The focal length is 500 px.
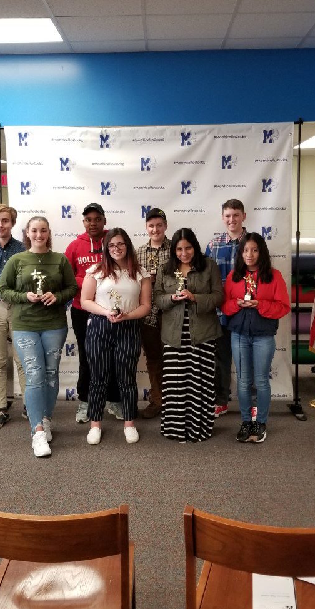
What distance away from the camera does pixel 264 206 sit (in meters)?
4.25

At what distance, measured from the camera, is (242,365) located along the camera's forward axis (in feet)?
12.2

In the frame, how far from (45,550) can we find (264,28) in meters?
4.02

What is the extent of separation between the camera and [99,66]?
14.4 ft

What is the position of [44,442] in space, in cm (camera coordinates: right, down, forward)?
(-80, 97, 352)

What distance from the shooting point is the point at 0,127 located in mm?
4276

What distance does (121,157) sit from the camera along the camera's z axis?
4257 millimetres

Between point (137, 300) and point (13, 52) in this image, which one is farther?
point (13, 52)

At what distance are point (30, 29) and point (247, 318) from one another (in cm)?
285

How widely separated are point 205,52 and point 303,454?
11.2 ft

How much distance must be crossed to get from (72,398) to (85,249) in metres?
1.43

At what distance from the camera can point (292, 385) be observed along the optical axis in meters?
4.46

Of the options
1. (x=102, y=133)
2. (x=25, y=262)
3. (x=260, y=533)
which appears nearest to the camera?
(x=260, y=533)

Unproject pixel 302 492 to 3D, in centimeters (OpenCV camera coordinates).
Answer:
(86, 112, 300)

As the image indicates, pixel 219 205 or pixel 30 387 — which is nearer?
pixel 30 387

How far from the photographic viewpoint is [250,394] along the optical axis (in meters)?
3.80

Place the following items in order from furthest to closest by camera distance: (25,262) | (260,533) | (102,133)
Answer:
1. (102,133)
2. (25,262)
3. (260,533)

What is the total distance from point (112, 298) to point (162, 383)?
82cm

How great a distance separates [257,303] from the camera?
140 inches

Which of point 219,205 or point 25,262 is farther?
point 219,205

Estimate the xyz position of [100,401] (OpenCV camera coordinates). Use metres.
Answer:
(-0.43, 0.72, 3.72)

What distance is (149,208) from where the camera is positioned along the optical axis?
4297 mm

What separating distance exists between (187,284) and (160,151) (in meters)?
1.33
